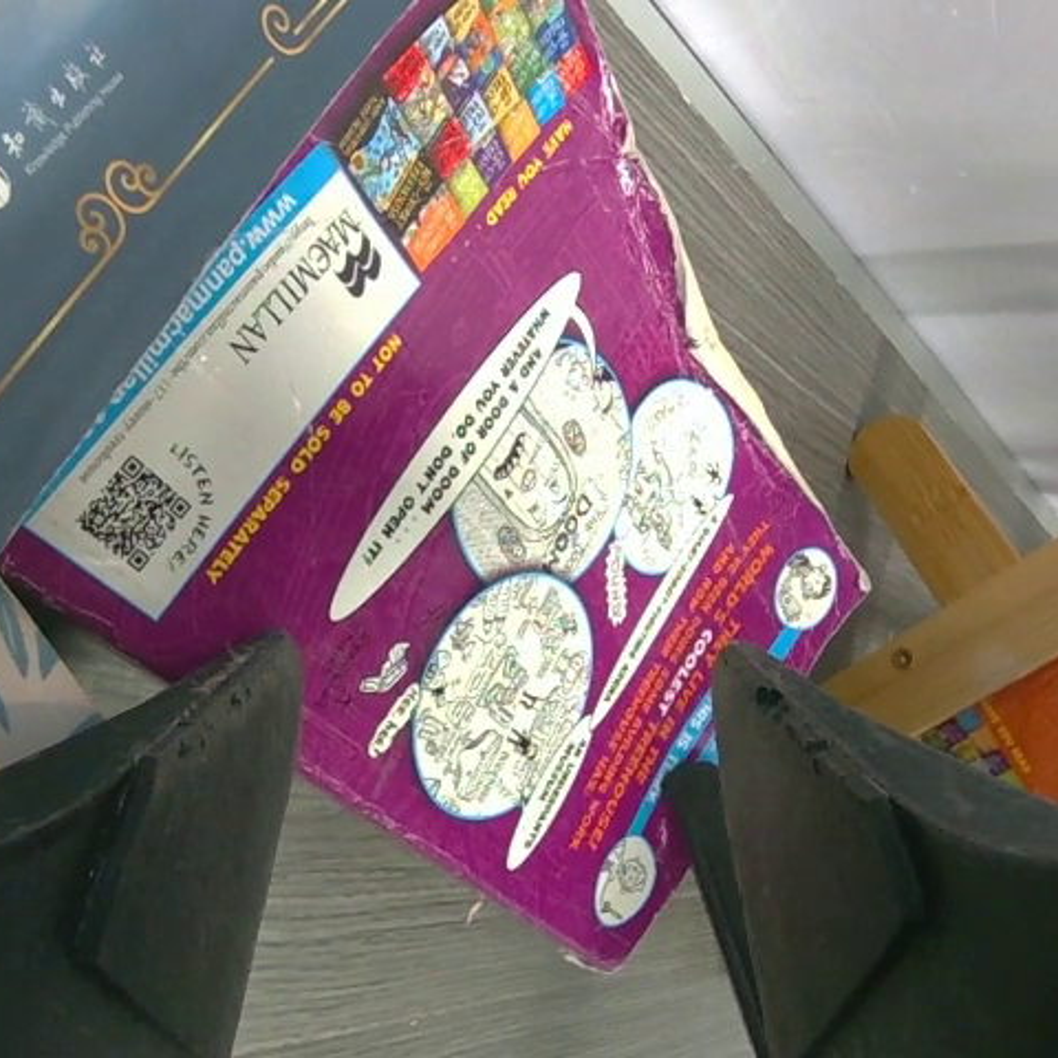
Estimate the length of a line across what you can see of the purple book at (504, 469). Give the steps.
Physical span ≈ 12.6 cm
Endpoints: (304, 767), (671, 222)
Span in the image = √((671 − 304)² + (767 − 222)²) = 657 px
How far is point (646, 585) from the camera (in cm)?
21.4
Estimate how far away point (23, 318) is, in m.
0.10
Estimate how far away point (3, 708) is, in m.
0.11
